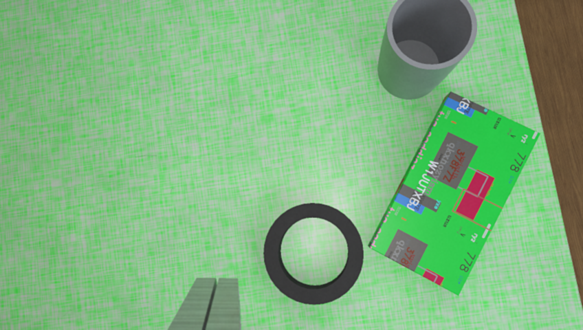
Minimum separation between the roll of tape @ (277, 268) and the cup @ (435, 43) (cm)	14.5 centimeters
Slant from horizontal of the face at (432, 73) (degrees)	90 deg
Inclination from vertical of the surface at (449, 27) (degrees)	1 deg
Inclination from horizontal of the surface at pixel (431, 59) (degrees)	0 deg
